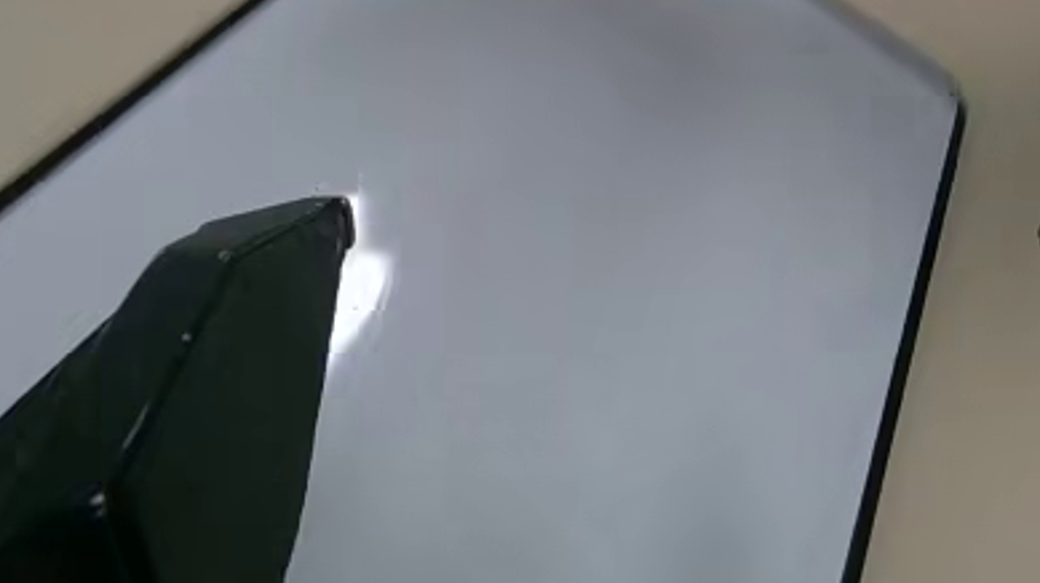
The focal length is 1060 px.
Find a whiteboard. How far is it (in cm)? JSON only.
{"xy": [642, 172], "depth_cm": 29.3}
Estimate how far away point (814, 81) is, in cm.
35.2
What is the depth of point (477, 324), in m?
0.242
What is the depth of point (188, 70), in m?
0.246
